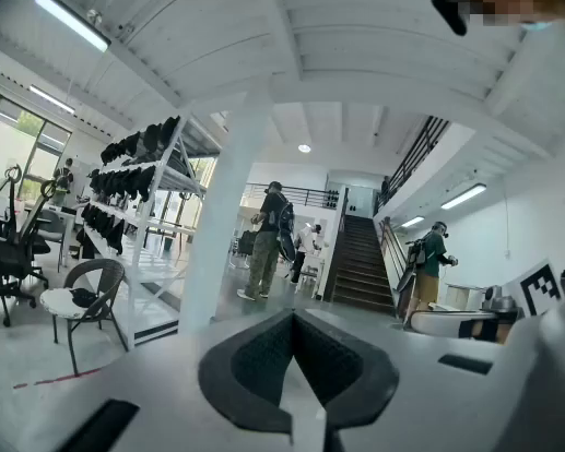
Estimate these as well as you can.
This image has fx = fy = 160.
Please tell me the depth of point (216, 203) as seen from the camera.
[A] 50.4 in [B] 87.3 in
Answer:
A
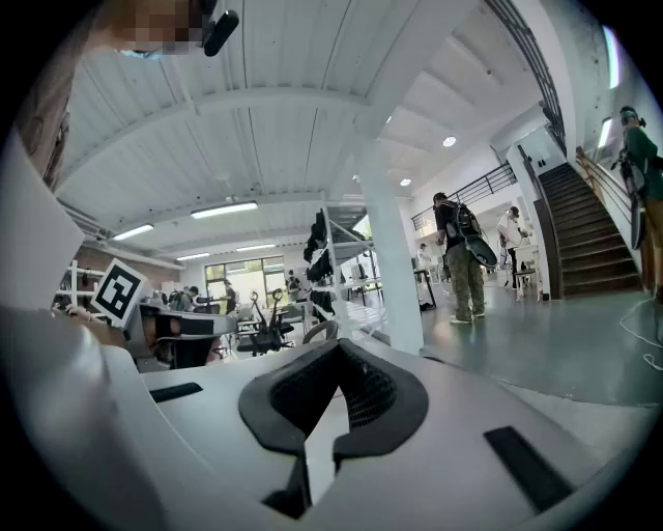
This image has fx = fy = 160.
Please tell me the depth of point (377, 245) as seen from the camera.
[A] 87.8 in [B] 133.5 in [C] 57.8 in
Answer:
C
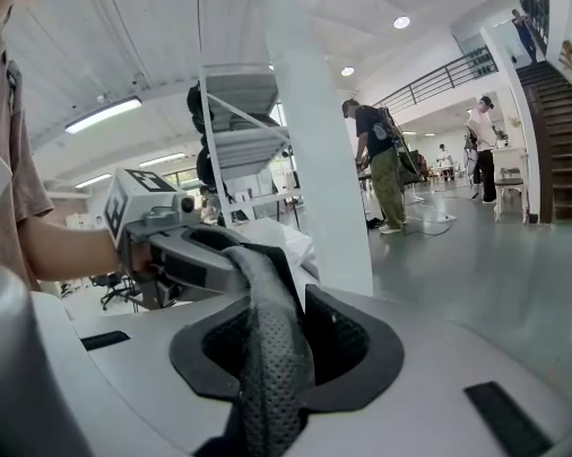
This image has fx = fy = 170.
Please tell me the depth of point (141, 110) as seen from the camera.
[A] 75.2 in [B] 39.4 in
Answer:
A
